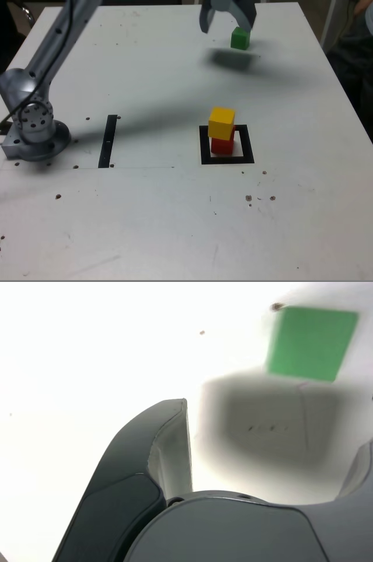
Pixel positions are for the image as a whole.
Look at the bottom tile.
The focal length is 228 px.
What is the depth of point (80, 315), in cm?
20.9
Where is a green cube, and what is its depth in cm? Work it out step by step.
Position in the image: (312, 343)
Opposite edges: (273, 336), (347, 348)
Size in the image = sqrt((347 - 273)**2 + (348 - 336)**2) = 75 px
Physical size ~ 4.3 cm
Distance from the camera = focal length * physical size / size in the image = 228 * 4.3 / 75 = 13.1 cm
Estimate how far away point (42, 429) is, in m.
0.28
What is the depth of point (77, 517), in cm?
6.4
